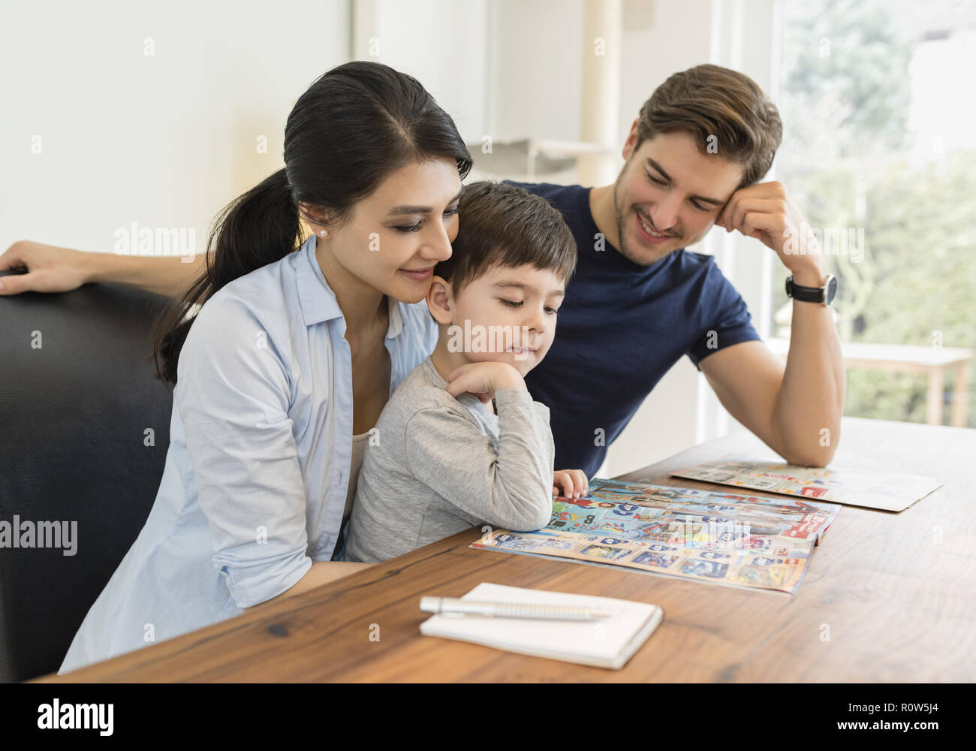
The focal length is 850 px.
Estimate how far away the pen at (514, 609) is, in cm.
68.4
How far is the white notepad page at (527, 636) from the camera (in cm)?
66.3
